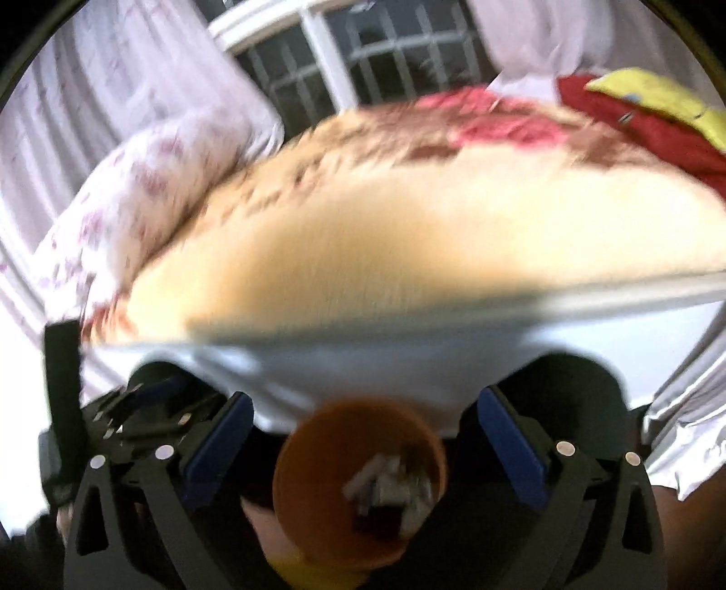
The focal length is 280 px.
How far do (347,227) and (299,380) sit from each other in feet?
0.762

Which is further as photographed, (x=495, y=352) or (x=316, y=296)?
(x=495, y=352)

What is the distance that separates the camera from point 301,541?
10.88 inches

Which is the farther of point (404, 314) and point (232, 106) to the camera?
point (232, 106)

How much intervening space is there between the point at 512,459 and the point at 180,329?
1.018ft

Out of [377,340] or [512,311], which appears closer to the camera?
[512,311]

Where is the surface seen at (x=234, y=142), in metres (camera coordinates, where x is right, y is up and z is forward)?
(-0.371, 0.487, 0.616)

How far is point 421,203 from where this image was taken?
0.199 m

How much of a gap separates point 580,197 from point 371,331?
0.194m

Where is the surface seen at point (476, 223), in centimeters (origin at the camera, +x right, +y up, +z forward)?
(7.4, 6.1, 16.9)

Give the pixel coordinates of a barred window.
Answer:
[386, 55]

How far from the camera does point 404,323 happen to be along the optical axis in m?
0.202

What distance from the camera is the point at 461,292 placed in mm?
171

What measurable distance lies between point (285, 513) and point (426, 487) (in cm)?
28.3

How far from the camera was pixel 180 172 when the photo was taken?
440 mm

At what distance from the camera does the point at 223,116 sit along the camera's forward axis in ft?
1.907

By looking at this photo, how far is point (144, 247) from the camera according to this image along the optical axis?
0.363m

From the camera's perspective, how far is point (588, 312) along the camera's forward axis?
0.559 ft
